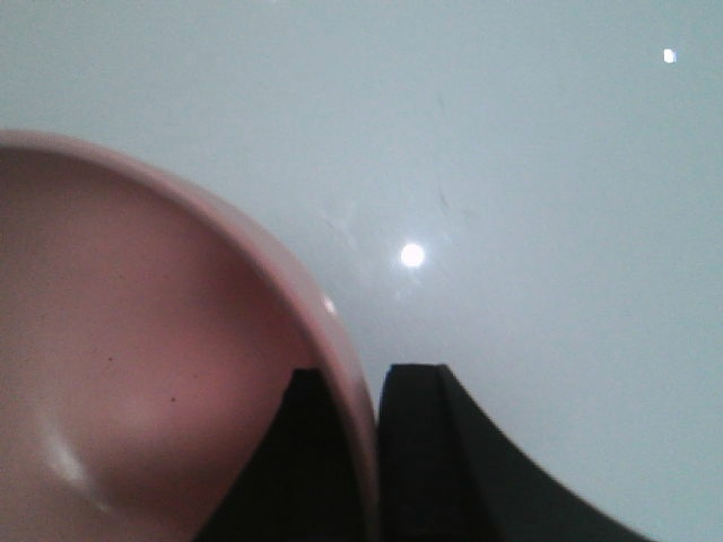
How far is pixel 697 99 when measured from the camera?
0.392 meters

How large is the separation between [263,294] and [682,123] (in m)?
0.357

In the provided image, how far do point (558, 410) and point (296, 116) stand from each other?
0.890ft

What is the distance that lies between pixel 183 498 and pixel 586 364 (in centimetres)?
22.9

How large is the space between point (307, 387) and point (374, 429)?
0.58 inches

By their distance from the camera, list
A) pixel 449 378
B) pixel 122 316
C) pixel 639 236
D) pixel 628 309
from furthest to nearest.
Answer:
pixel 639 236 → pixel 628 309 → pixel 122 316 → pixel 449 378

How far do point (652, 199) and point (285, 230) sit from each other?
23.4 cm

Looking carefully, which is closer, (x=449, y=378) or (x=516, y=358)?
(x=449, y=378)

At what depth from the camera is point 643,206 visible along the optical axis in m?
0.350

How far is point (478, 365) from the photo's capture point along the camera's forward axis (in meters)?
0.306

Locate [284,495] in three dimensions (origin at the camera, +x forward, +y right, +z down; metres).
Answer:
(0.076, -0.010, 0.032)

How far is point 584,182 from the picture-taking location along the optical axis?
1.194ft

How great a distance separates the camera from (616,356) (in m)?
0.302

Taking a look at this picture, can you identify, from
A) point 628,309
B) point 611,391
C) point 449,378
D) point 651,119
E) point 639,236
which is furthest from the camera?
point 651,119

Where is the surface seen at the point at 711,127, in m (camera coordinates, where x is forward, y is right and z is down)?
(0.378, 0.238, -0.088)

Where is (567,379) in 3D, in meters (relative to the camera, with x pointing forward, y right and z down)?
(0.298, 0.112, 0.065)

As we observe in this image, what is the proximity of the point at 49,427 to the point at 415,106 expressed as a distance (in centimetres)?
33.2

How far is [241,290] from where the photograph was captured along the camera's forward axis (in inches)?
5.65

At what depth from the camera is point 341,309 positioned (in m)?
0.332

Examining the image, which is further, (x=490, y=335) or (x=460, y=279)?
(x=460, y=279)

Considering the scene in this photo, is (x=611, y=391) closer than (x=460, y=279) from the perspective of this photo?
Yes

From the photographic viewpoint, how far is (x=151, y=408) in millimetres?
152

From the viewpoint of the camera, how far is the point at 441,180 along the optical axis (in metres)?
0.376
